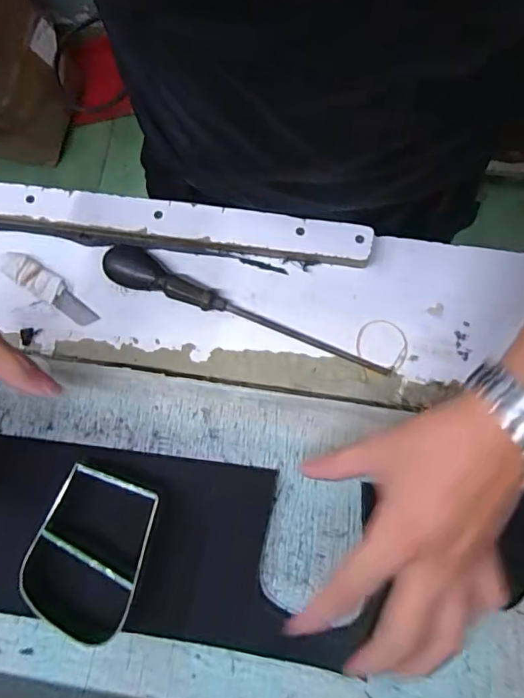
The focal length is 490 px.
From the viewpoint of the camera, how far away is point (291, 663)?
1.241ft

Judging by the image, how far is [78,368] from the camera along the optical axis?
416 millimetres

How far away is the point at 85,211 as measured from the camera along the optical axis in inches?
18.07

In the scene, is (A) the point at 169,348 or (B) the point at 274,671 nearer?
(B) the point at 274,671

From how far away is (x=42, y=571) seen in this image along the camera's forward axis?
1.189 ft

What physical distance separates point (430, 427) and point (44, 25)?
5.473 ft

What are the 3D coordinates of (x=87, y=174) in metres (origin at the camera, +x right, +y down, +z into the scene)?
(-0.587, -0.587, 1.604)

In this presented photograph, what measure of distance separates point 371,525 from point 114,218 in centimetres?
34.6

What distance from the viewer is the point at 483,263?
0.454 meters

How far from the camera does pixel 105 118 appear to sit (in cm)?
165.1

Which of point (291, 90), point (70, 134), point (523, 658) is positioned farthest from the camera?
point (70, 134)

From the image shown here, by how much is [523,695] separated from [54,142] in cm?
171.9

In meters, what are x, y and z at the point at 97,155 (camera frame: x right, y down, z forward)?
(-0.559, -0.661, 1.622)

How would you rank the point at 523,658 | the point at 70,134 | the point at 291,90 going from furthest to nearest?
the point at 70,134
the point at 523,658
the point at 291,90

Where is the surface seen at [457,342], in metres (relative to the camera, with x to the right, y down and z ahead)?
(0.178, -0.008, 0.449)

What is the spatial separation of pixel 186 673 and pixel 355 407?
231mm

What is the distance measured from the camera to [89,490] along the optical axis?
1.211ft

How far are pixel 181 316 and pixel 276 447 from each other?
5.85 inches

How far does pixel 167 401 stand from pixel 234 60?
0.873ft

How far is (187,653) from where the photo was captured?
0.381 metres

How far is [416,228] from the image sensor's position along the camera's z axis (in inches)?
19.12

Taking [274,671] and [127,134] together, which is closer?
[274,671]

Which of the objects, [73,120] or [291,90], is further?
[73,120]
